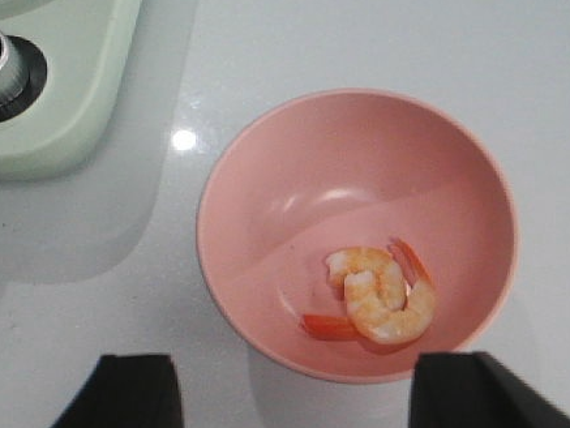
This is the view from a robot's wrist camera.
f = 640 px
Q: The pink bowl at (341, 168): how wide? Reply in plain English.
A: The breadth of the pink bowl at (341, 168) is about 13.3cm.
